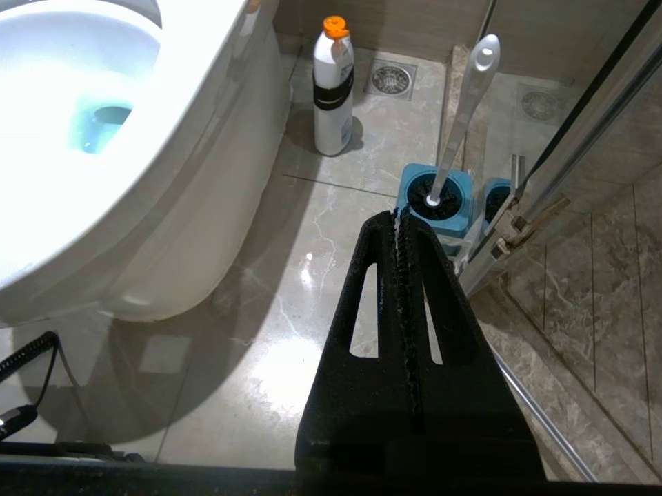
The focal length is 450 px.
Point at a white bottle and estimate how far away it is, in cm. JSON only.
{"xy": [335, 56], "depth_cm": 65.1}
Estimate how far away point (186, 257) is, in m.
0.626
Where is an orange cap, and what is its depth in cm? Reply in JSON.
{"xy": [335, 23], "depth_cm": 61.9}
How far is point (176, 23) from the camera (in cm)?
42.1
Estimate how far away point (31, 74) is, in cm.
53.6
